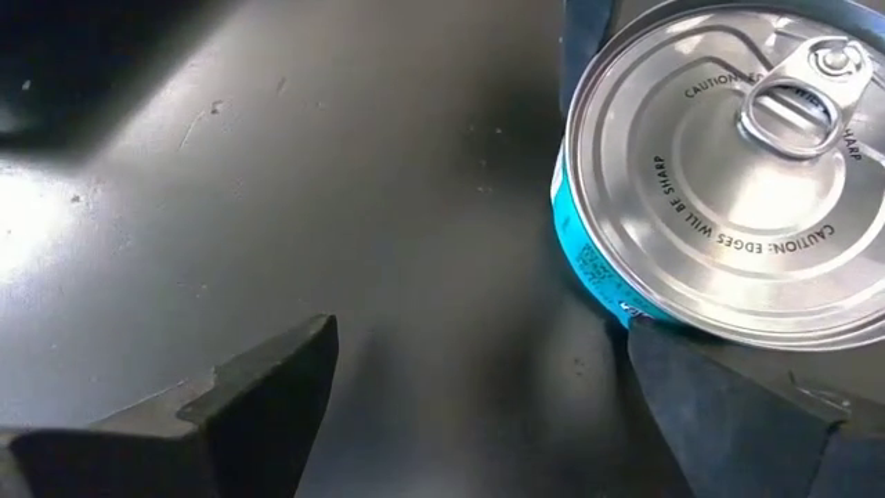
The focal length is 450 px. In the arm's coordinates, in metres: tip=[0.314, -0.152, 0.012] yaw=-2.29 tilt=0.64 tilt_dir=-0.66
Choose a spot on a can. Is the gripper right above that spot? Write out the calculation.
Can: at (719, 152)
Spot straight below the gripper: (485, 338)
Error right in the picture ≈ 0.051 m
Error up in the picture ≈ 0.036 m
Picture right, in the arm's axes = (cos(yaw), sin(yaw)) = (cos(-2.29), sin(-2.29)) = (-0.659, -0.752)
Picture up, in the arm's axes = (-sin(yaw), cos(yaw)) = (0.752, -0.659)
Move = error right * picture right + error up * picture up = 0.051 * (-0.659, -0.752) + 0.036 * (0.752, -0.659) = (-0.007, -0.062) m
Target = tip + move = (0.314, -0.152) + (-0.007, -0.062) = (0.307, -0.214) m
Distance to move = sqrt((-0.007)^2 + (-0.062)^2) = 0.062 m
Lined up (within 0.02 m)? 0.062 >= 0.02, so no
